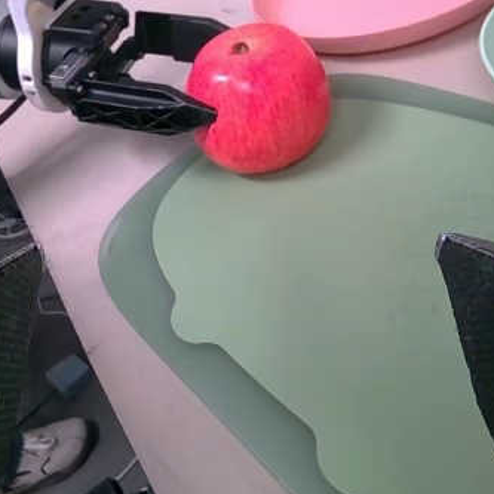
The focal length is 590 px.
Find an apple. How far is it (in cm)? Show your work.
Pixel: (258, 73)
Edges: (246, 26), (273, 170)
Apparent span = √((273 − 246)² + (170 − 26)²) = 147 px
Actual span ≈ 7.5 cm
Depth = focal length × actual span ÷ apparent span = 590 × 7.5 ÷ 147 = 30.1 cm
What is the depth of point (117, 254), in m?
0.326
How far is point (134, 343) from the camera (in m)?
0.279
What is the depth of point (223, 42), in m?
0.300
